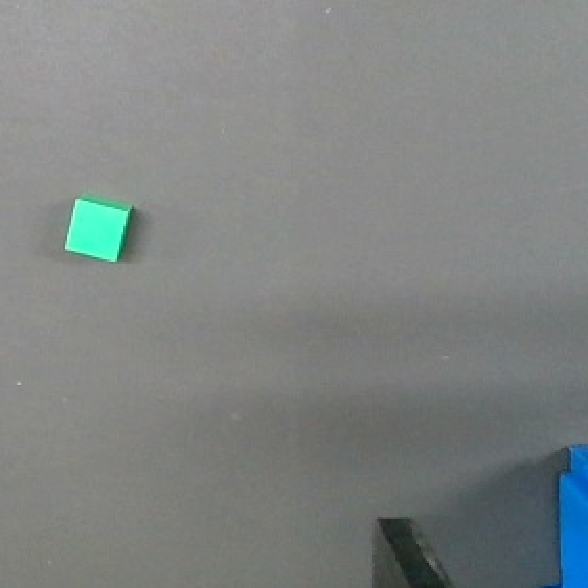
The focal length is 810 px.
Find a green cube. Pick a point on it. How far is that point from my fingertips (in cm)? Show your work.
Where the fingertips would meet: pixel (139, 575), depth ≈ 16.4 cm
Green cube: pixel (97, 229), depth ≈ 53.9 cm
Ahead = object depth − fingertip depth = 53.9 − 16.4 = 37.5 cm
Right of the fingertips ≈ -5.2 cm
Down from the fingertips ≈ -8.8 cm
Total distance = √(ahead² + right² + down²) = √(37.5² + (-5.2)² + (-8.8)²) = 38.9 cm
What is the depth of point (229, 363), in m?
0.590
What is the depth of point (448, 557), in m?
0.614
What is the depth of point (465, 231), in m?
0.567
